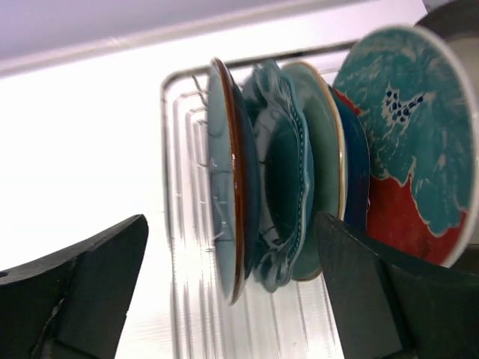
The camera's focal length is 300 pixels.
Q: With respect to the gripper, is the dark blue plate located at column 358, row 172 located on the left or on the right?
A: right
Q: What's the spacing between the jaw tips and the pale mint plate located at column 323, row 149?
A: 9.9 cm
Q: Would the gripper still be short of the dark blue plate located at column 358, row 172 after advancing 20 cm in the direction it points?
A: nope
